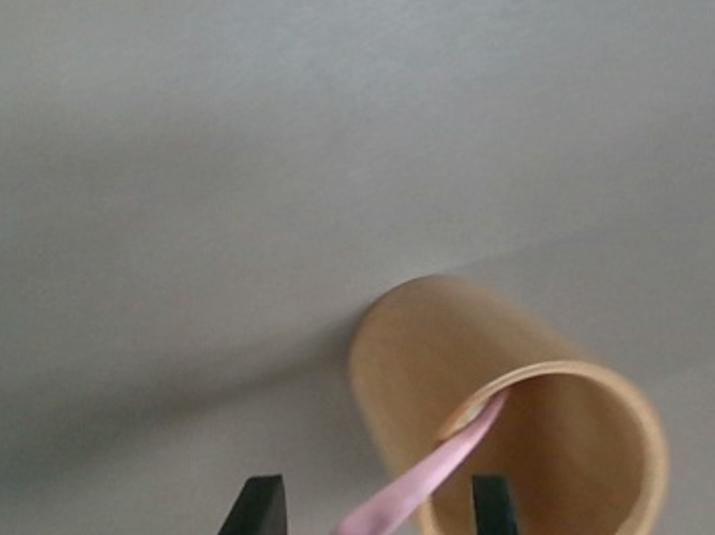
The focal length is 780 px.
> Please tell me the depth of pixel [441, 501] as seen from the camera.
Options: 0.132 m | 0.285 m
0.285 m
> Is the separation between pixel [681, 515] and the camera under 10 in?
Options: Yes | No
No
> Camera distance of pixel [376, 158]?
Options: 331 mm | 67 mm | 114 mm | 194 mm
331 mm
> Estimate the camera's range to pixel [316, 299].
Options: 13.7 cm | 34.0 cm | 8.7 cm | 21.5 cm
34.0 cm
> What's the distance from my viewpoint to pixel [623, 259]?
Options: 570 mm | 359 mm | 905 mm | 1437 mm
359 mm
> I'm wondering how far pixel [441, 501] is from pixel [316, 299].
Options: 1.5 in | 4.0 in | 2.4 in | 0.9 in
4.0 in
